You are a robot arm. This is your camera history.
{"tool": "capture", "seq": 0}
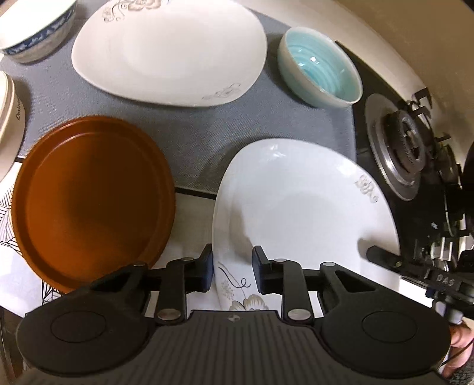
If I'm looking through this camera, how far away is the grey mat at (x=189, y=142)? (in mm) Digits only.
192
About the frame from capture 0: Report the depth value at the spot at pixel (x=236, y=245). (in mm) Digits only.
154
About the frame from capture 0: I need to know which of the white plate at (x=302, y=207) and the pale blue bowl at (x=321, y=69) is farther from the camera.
pale blue bowl
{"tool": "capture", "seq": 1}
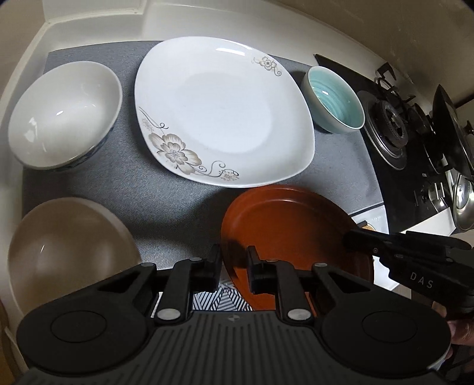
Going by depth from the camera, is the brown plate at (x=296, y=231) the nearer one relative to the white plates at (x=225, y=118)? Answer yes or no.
yes
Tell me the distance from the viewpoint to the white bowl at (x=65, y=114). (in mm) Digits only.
174
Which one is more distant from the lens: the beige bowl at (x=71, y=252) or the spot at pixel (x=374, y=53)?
spot at pixel (x=374, y=53)
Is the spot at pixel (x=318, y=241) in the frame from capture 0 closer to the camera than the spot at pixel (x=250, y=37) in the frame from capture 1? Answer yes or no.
yes
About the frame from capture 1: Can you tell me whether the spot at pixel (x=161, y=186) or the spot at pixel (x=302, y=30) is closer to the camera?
spot at pixel (x=161, y=186)
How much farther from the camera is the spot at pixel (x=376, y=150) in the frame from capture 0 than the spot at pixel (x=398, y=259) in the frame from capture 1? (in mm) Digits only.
150
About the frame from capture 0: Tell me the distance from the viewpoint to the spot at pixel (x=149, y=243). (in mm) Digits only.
159
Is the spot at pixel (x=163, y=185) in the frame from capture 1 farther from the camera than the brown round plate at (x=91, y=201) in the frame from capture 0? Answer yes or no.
yes
